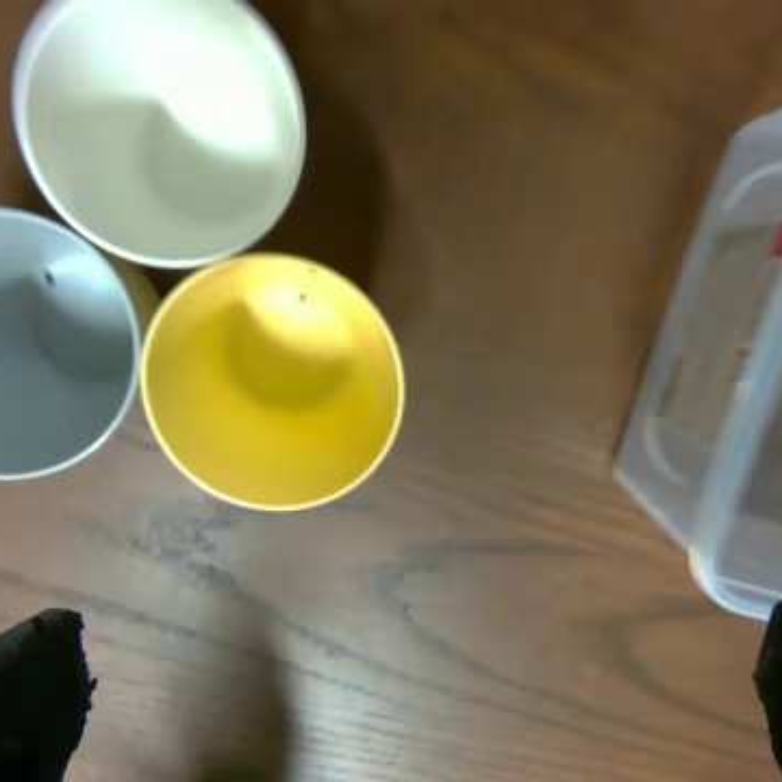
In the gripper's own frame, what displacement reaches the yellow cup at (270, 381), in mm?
left: 55, then down: 48, then forward: 185
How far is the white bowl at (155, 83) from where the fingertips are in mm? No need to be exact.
199
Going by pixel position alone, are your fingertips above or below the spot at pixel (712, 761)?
above
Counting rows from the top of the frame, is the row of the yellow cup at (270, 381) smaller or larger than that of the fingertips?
smaller
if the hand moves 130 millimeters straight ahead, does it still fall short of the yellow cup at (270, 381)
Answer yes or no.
yes
